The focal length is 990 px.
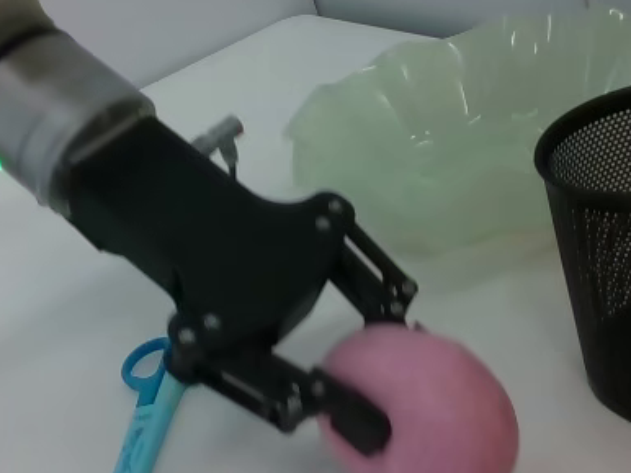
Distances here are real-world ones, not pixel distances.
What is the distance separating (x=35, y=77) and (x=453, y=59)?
34.5cm

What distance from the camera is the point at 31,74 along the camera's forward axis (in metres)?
0.345

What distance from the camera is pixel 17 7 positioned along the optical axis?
34.2 cm

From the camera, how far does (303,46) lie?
89.1 cm

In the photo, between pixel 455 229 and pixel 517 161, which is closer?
pixel 455 229

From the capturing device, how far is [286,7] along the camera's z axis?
3.213 feet

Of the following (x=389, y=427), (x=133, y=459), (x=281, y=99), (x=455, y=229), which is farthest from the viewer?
(x=281, y=99)

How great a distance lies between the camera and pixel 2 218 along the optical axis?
748 millimetres

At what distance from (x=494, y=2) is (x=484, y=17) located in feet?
0.064

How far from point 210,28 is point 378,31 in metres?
0.181

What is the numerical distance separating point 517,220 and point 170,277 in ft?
0.750

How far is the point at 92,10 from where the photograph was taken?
0.884 m

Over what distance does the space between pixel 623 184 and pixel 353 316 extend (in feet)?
0.498

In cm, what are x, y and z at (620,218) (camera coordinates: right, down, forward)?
(9.8, -0.6, 32.1)

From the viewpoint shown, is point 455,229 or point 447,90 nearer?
point 455,229

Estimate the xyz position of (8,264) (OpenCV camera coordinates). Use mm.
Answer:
(-208, 19, 673)

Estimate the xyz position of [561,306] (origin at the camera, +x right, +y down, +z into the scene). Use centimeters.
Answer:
(11.0, 3.2, 44.7)

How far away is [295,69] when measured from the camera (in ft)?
2.758

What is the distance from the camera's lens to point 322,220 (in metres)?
0.346

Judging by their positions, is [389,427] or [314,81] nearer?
[389,427]

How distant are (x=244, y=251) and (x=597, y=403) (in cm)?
15.7

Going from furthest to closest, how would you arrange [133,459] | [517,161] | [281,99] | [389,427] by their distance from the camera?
[281,99] > [517,161] > [133,459] > [389,427]

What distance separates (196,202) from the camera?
0.338 metres
